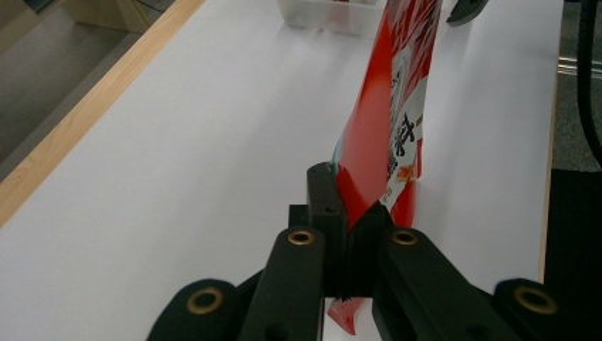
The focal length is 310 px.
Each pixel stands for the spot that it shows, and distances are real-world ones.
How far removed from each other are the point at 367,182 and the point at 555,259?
13.06 inches

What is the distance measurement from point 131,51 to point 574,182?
0.638 meters

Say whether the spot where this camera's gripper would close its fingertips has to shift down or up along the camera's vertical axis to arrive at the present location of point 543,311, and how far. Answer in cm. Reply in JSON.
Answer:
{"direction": "down", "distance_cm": 1.9}

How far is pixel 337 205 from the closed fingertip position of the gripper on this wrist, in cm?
2.3

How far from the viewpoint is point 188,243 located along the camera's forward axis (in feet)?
0.954

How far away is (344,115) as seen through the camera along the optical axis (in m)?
0.337

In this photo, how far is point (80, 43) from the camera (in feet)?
5.238

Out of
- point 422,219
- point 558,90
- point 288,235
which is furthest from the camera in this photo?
point 558,90

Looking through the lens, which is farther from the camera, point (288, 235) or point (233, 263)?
point (233, 263)

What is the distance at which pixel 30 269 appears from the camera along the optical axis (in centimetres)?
30.2

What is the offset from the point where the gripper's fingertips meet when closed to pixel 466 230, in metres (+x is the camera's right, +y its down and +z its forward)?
(0.128, 0.043, 0.142)

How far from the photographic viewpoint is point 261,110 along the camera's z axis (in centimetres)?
36.0

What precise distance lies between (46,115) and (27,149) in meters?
0.182

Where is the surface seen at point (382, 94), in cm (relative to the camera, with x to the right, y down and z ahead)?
(2.1, -2.0, 8.1)

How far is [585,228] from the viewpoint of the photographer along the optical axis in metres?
0.312

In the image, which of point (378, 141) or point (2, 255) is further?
point (2, 255)

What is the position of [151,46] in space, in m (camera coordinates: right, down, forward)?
(-0.242, -0.200, 0.493)

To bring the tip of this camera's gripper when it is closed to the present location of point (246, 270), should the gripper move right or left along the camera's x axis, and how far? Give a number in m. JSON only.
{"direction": "left", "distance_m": 0.058}

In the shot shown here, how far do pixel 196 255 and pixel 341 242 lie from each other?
233mm

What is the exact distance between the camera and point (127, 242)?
11.87 inches

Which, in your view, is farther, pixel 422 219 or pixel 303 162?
pixel 303 162

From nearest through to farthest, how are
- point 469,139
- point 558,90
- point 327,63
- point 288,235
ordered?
point 288,235 < point 469,139 < point 327,63 < point 558,90

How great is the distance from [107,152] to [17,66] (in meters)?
1.796

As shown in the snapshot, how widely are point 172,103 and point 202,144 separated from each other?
87 mm

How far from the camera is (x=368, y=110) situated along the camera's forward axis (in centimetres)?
8.6

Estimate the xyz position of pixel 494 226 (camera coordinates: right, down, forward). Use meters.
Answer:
(0.161, 0.047, 0.254)

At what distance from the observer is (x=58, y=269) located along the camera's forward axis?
11.72 inches
